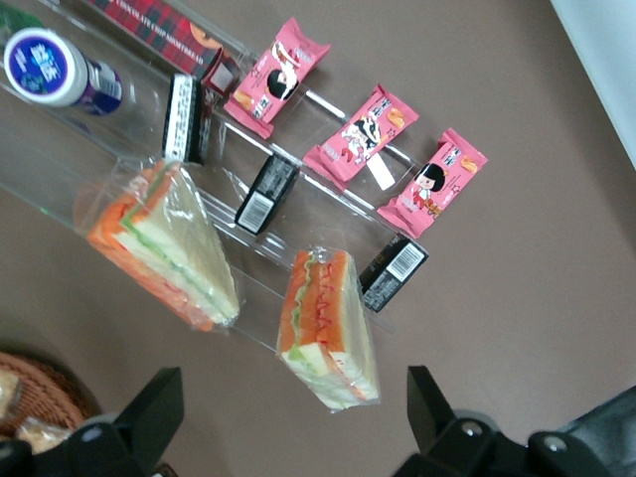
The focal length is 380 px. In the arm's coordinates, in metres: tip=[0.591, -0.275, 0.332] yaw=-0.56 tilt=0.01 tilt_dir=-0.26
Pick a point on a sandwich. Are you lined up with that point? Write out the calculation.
Sandwich: pixel (323, 345)
Where the gripper would land: (308, 286)
Error right in the picture ≈ 0.011 m
Error up in the picture ≈ -0.026 m
Picture right, in the arm's axes = (cos(yaw), sin(yaw)) = (cos(-0.56), sin(-0.56)) = (0.847, -0.531)
Picture up, in the arm's axes = (-sin(yaw), cos(yaw)) = (0.531, 0.847)
Move = error right × picture right + error up × picture up = 0.011 × (0.847, -0.531) + (-0.026) × (0.531, 0.847) = (-0.004, -0.028) m
Goal = tip + move = (0.591, -0.275) + (-0.004, -0.028) = (0.587, -0.303) m
Distance to move = √((-0.004)² + (-0.028)²) = 0.028 m
Lined up (within 0.02 m)? 0.028 ≥ 0.02, so no
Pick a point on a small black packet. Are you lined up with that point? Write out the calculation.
Small black packet: pixel (398, 260)
Where the gripper would land: (308, 286)
Error right in the picture ≈ 0.081 m
Error up in the picture ≈ 0.007 m
Picture right, in the arm's axes = (cos(yaw), sin(yaw)) = (cos(-0.56), sin(-0.56)) = (0.847, -0.531)
Picture up, in the arm's axes = (-sin(yaw), cos(yaw)) = (0.531, 0.847)
Move = error right × picture right + error up × picture up = 0.081 × (0.847, -0.531) + 0.007 × (0.531, 0.847) = (0.072, -0.037) m
Goal = tip + move = (0.591, -0.275) + (0.072, -0.037) = (0.663, -0.312) m
Distance to move = √(0.072² + (-0.037)²) = 0.081 m
Lined up (within 0.02 m)? 0.081 ≥ 0.02, so no
